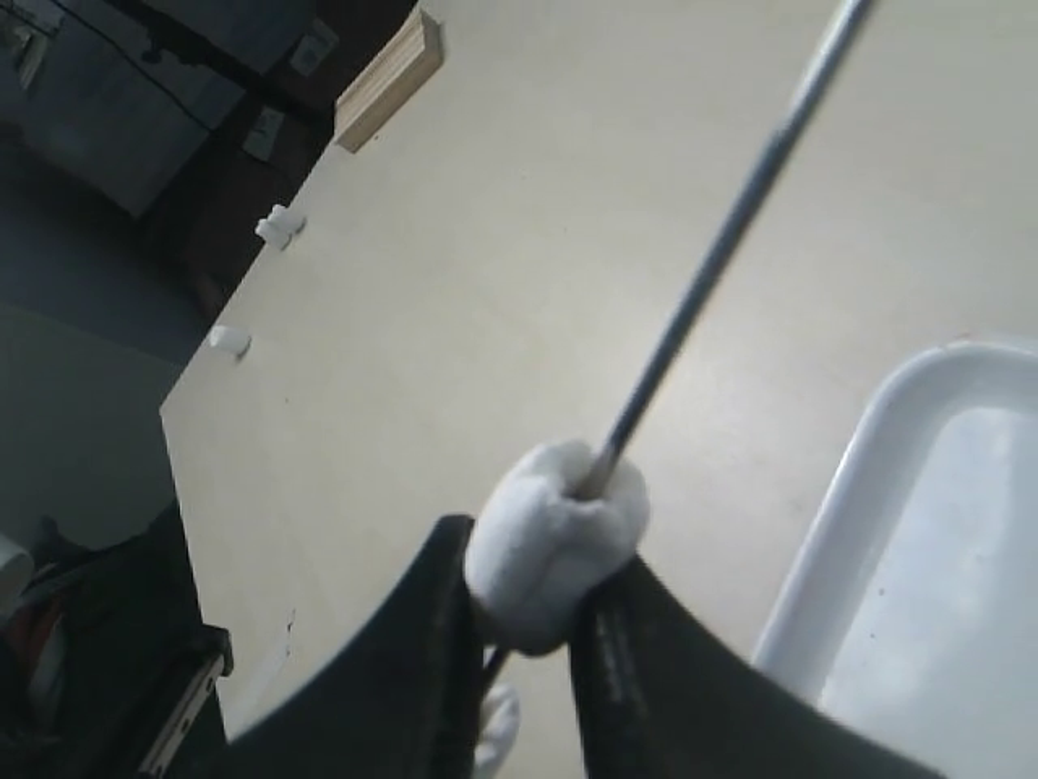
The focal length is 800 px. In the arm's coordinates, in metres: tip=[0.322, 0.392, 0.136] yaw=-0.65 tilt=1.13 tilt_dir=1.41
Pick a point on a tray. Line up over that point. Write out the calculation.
Tray: at (902, 628)
Going straight down, the gripper lands at: (911, 712)
Offset right in the image ≈ 0.003 m
Offset up in the image ≈ 0.021 m
Image right, in the arm's axes = (cos(yaw), sin(yaw)) = (cos(-0.65), sin(-0.65)) = (0.796, -0.605)
Image up, in the arm's axes = (-sin(yaw), cos(yaw)) = (0.605, 0.796)
Move = offset right * image right + offset up * image up = 0.003 * (0.796, -0.605) + 0.021 * (0.605, 0.796) = (0.015, 0.015) m
Goal = tip + move = (0.322, 0.392) + (0.015, 0.015) = (0.337, 0.407) m
Distance to move = sqrt(0.015^2 + 0.015^2) = 0.021 m
Lined up before the move (within 0.02 m)? 0.021 >= 0.02, so no
